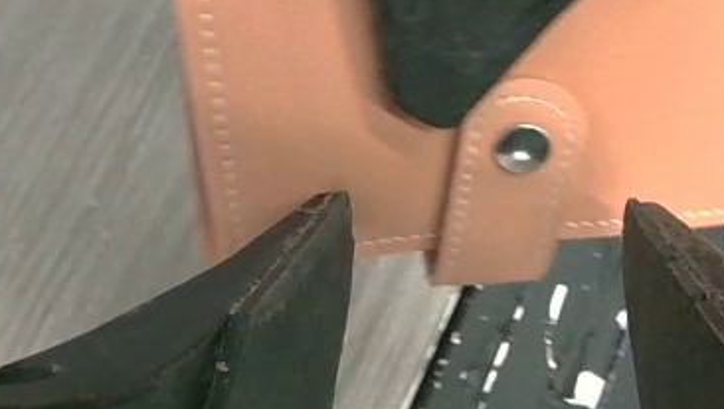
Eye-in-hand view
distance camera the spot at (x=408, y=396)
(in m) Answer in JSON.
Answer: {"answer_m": 0.308}
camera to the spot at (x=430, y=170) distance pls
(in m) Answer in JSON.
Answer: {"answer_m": 0.147}
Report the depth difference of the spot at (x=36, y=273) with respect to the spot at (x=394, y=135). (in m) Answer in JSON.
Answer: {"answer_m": 0.152}
